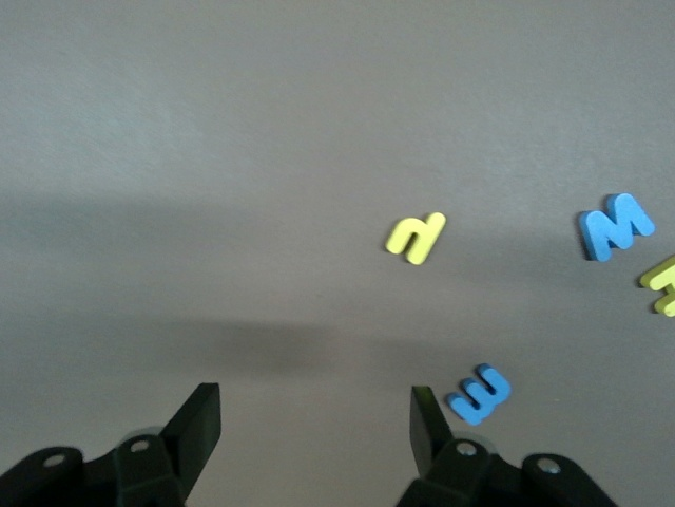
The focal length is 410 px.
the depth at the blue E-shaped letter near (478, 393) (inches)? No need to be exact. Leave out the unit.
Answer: 10
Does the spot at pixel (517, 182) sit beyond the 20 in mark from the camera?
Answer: No.
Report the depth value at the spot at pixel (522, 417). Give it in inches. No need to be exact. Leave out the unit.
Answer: 11
